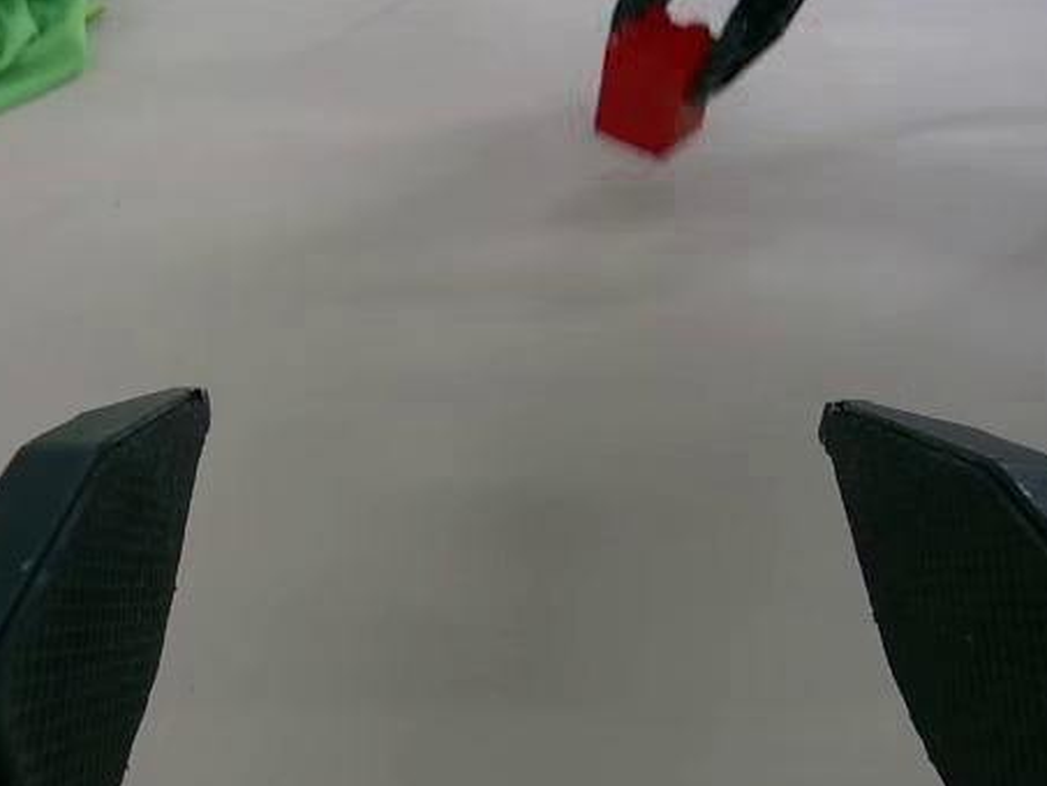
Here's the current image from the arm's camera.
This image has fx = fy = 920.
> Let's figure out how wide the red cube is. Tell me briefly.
Maybe 35 mm.
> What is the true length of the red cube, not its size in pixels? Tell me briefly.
Estimated 52 mm.
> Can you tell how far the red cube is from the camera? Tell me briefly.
The camera is 332 mm from the red cube.
